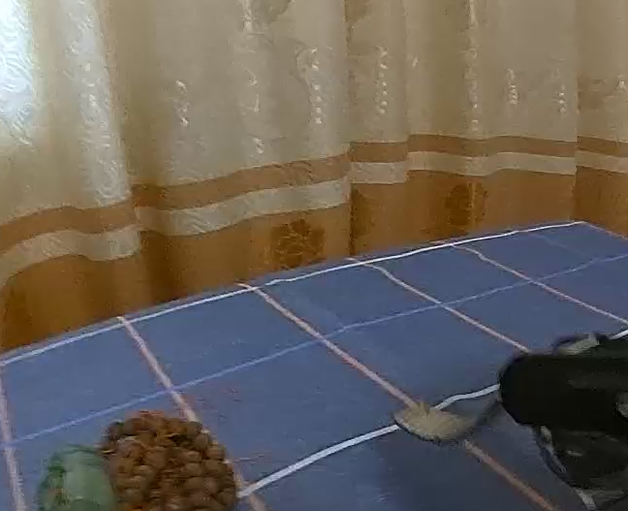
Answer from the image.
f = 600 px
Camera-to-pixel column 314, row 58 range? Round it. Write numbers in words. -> twenty-nine inches
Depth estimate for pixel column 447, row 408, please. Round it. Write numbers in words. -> ten inches
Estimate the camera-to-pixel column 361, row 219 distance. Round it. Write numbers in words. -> thirty-six inches
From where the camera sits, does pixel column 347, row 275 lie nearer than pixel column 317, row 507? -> no
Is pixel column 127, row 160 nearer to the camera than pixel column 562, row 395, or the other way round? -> pixel column 562, row 395
